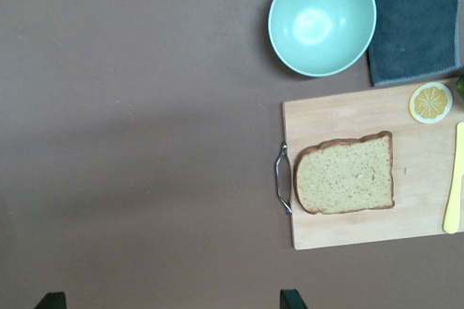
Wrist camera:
Question: Centered and lined up on top of the mint green bowl seen at (x=323, y=8), would the round lemon-slice disc extend past both ends of it?
Answer: no

Question: If the image is split into two equal columns numbered 0 and 1 from the right, which holds the round lemon-slice disc, column 1 or column 0?
Answer: column 0

